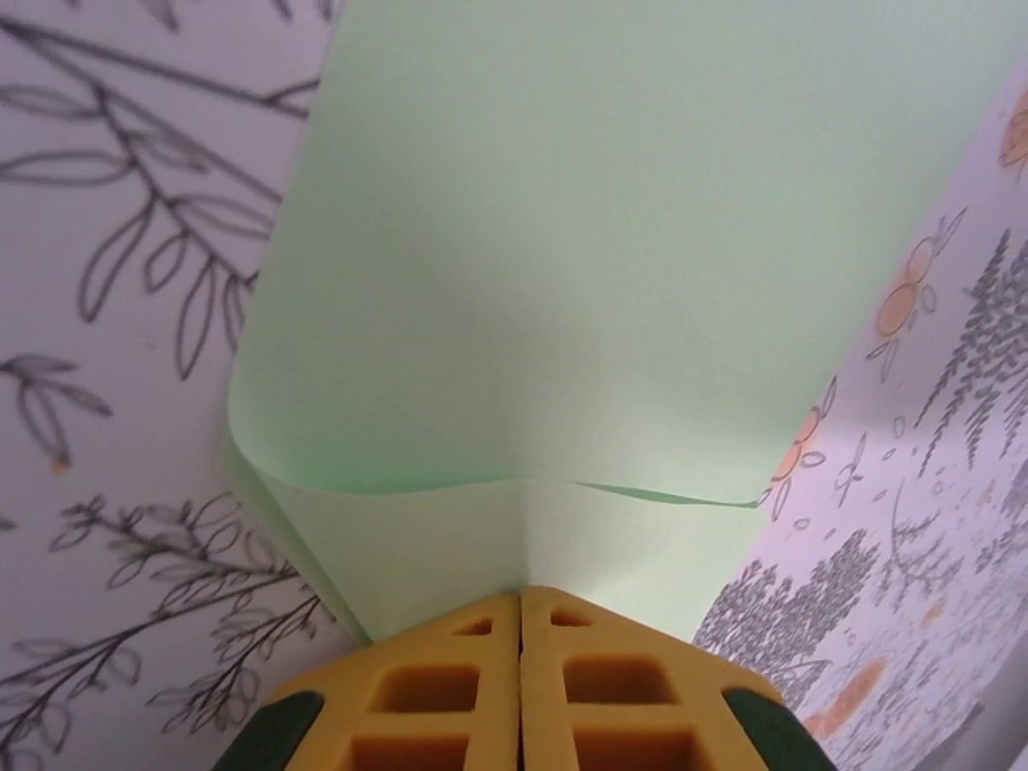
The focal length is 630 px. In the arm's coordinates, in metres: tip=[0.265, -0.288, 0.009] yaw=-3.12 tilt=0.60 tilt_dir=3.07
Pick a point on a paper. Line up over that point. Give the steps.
Paper: pixel (643, 241)
Going straight down, the gripper lands at: (513, 614)
Error right in the image ≈ 0.019 m
Error up in the image ≈ 0.054 m
Image right, in the arm's axes = (cos(yaw), sin(yaw)) = (cos(-3.12), sin(-3.12)) = (-1.000, -0.022)
Image up, in the arm's axes = (-sin(yaw), cos(yaw)) = (0.022, -1.000)
Move = error right × image right + error up × image up = 0.019 × (-1.000, -0.022) + 0.054 × (0.022, -1.000) = (-0.018, -0.054) m
New position = tip + move = (0.265, -0.288) + (-0.018, -0.054) = (0.247, -0.342) m
Length of the move = √((-0.018)² + (-0.054)²) = 0.057 m
Already lined up (within 0.02 m)? 0.057 ≥ 0.02, so no
